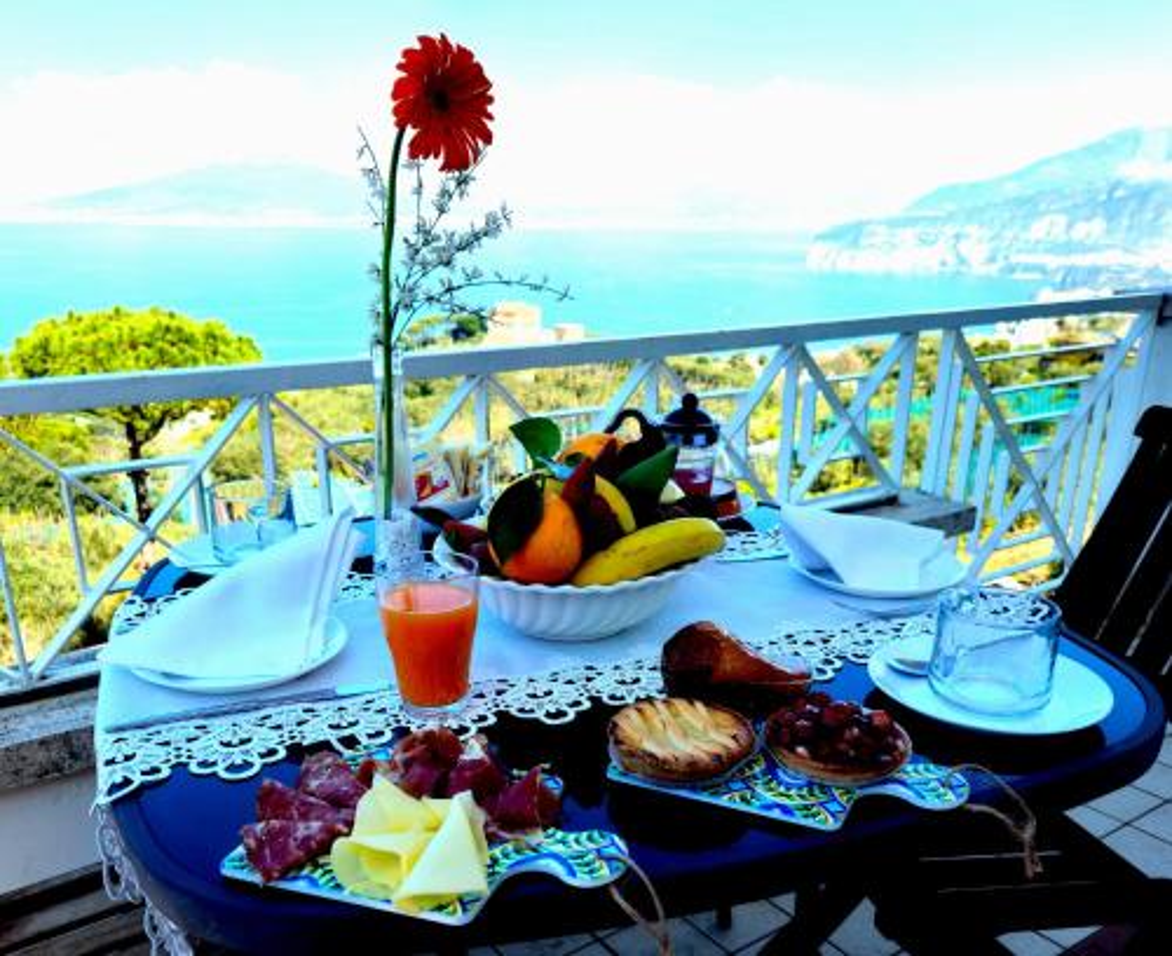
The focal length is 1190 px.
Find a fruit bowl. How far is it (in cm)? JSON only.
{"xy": [575, 603], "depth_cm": 97.3}
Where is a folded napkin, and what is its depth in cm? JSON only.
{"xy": [249, 612], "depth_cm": 99.2}
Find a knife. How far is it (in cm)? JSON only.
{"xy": [247, 706], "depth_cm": 91.5}
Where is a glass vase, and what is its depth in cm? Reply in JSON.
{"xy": [392, 465], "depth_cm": 109.0}
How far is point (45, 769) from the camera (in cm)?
145.7
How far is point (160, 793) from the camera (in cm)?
81.2
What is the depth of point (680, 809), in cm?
79.0
